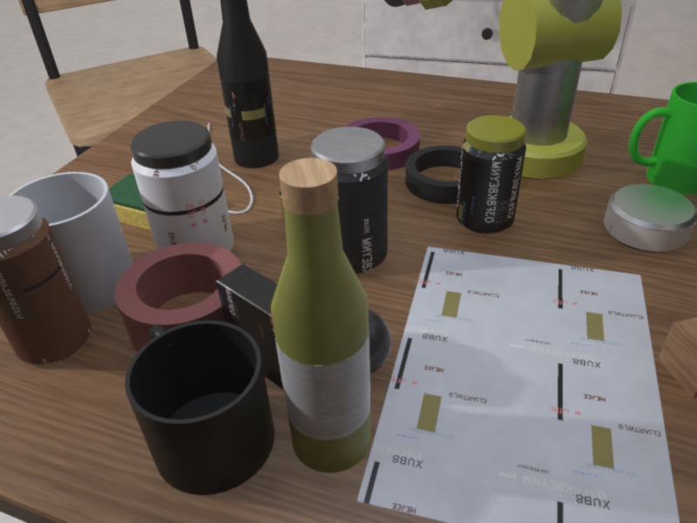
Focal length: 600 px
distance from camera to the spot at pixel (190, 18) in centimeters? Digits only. 165.5
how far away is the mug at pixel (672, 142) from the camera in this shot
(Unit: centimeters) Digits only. 67.6
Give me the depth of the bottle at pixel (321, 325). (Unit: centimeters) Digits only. 34.4
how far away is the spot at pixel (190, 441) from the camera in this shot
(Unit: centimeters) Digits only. 38.3
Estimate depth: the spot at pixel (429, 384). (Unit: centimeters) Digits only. 49.2
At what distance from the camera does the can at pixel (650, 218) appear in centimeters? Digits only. 60.3
